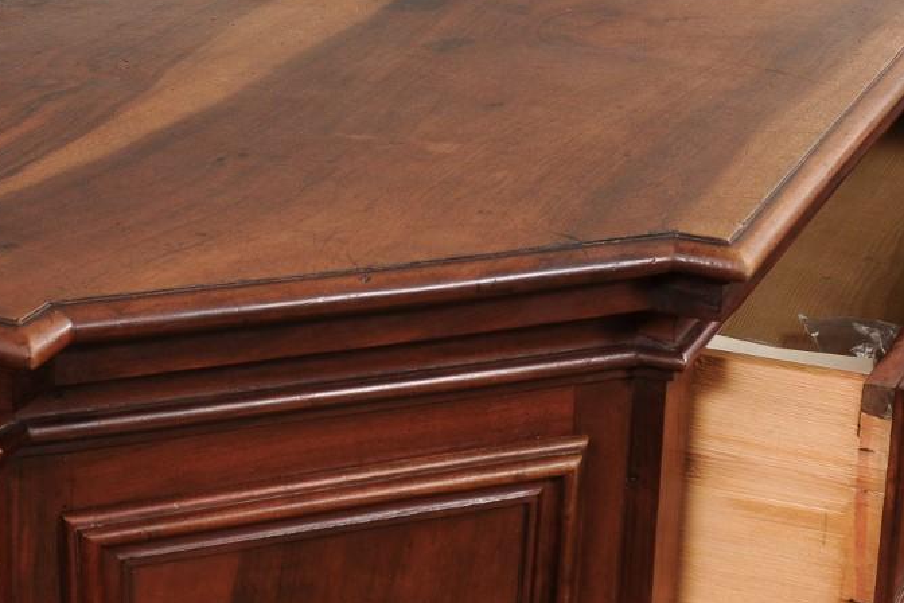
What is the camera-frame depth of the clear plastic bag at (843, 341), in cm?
194.7
